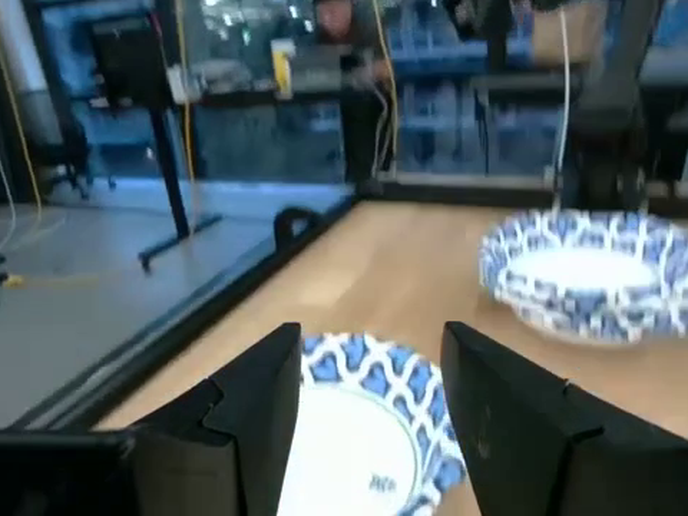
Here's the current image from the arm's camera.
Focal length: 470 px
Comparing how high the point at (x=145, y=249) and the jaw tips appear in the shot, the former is higher.
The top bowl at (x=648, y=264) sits 42.6 centimetres from the gripper's fingertips.
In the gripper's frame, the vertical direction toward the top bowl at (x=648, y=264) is down.
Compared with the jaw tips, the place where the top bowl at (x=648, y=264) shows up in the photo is higher.
